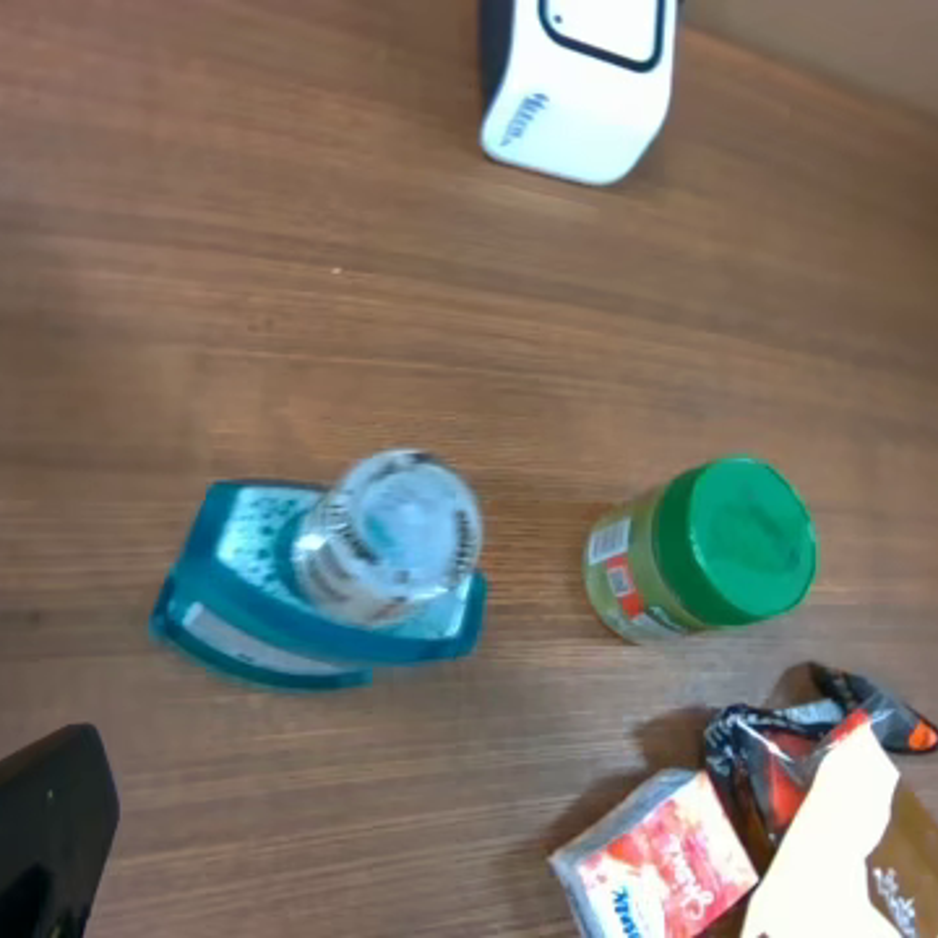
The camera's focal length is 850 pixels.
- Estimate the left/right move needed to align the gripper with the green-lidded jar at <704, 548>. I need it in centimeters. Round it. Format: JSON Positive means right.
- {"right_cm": 6}
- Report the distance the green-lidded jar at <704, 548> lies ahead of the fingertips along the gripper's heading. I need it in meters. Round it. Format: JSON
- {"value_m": 0.20}
